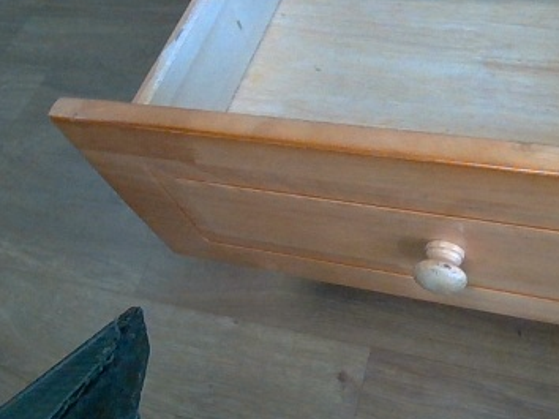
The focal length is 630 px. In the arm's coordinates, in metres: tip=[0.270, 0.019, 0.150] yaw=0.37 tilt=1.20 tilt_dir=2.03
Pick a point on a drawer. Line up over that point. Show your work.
Drawer: at (438, 162)
Where the gripper would land: below the image
Error right in the image ≈ 0.007 m
Error up in the image ≈ 0.106 m
Image right, in the arm's axes = (cos(yaw), sin(yaw)) = (cos(0.37), sin(0.37)) = (0.932, 0.362)
Image up, in the arm's axes = (-sin(yaw), cos(yaw)) = (-0.362, 0.932)
Move = error right × image right + error up × image up = 0.007 × (0.932, 0.362) + 0.106 × (-0.362, 0.932) = (-0.032, 0.101) m
New position = tip + move = (0.270, 0.019) + (-0.032, 0.101) = (0.238, 0.120) m
Distance to move = √((-0.032)² + 0.101²) = 0.106 m
Lined up before moving (within 0.02 m)? 0.106 ≥ 0.02, so no
